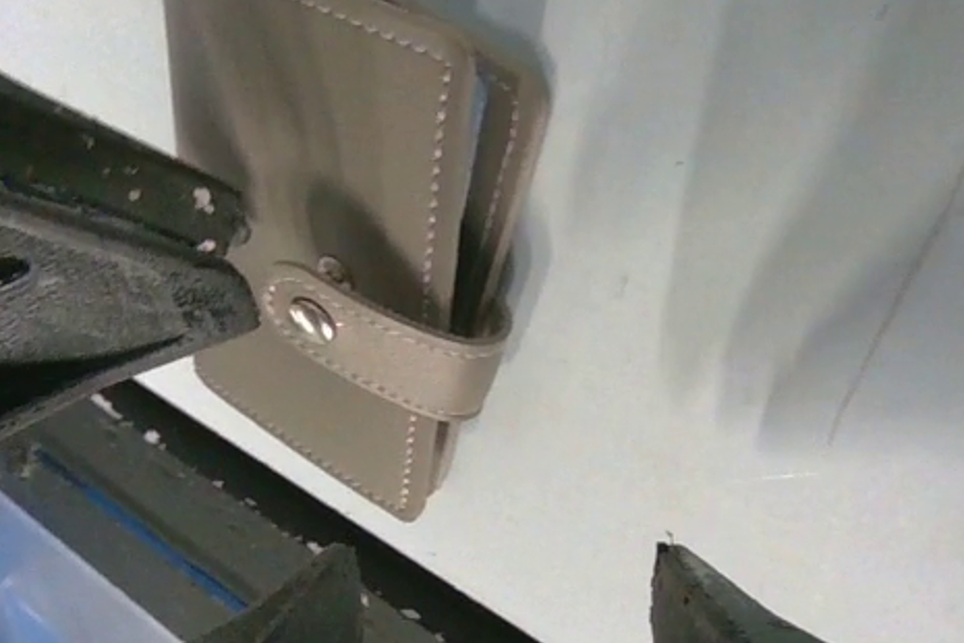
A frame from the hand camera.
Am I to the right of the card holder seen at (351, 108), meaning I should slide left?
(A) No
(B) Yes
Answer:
(B)
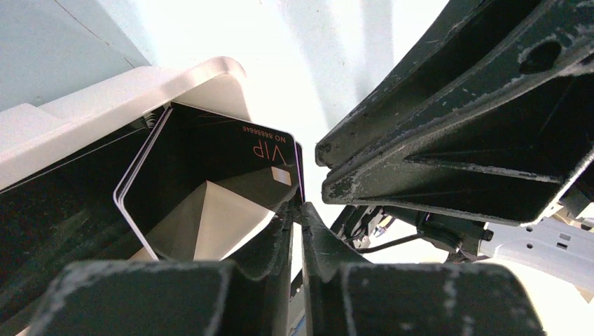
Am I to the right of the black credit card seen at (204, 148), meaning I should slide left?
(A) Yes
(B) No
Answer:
(A)
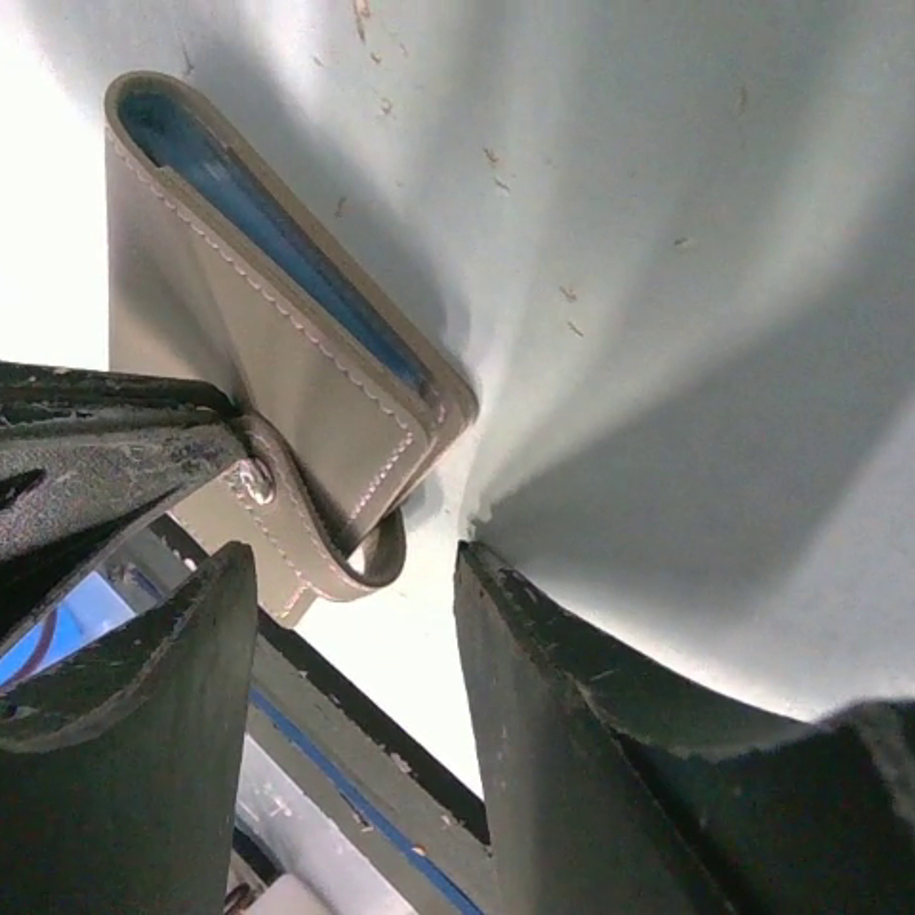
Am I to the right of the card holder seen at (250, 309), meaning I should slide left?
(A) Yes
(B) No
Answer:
(A)
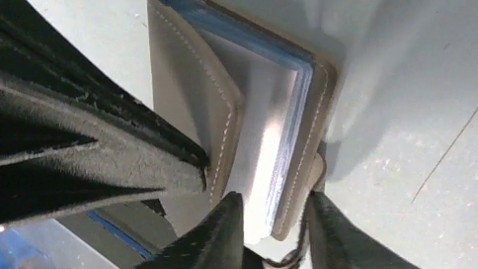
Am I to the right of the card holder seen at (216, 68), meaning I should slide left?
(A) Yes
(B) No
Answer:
(A)
